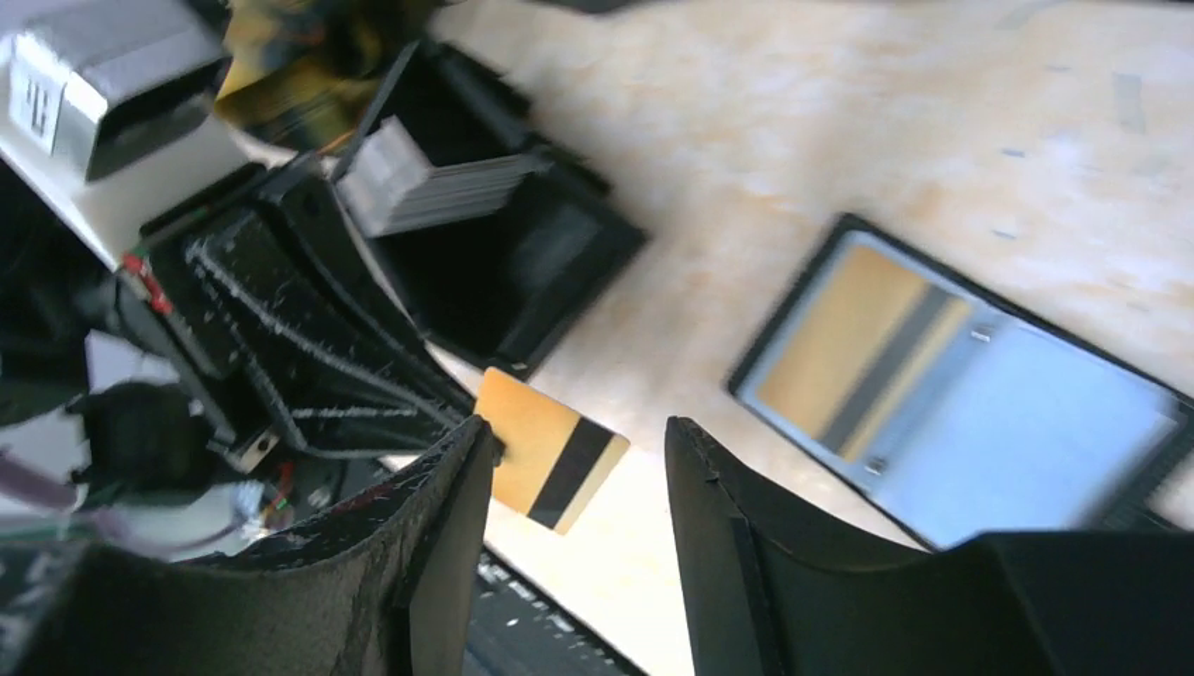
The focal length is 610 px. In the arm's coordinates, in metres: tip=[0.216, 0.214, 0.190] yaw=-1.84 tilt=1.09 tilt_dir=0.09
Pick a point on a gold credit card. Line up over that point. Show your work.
Gold credit card: at (561, 457)
Going straight down, the gripper lands at: (782, 420)
Offset right in the picture ≈ -0.046 m
Offset up in the picture ≈ -0.013 m
Picture right, in the arm's axes = (cos(yaw), sin(yaw)) = (cos(-1.84), sin(-1.84)) = (-0.266, -0.964)
Picture up, in the arm's axes = (-sin(yaw), cos(yaw)) = (0.964, -0.266)
Move = offset right × picture right + offset up × picture up = -0.046 × (-0.266, -0.964) + (-0.013) × (0.964, -0.266) = (0.000, 0.048) m
Target = tip + move = (0.216, 0.214) + (0.000, 0.048) = (0.216, 0.262) m
Distance to move = √(0.000² + 0.048²) = 0.048 m
Lined up already (within 0.02 m)? 0.048 ≥ 0.02, so no
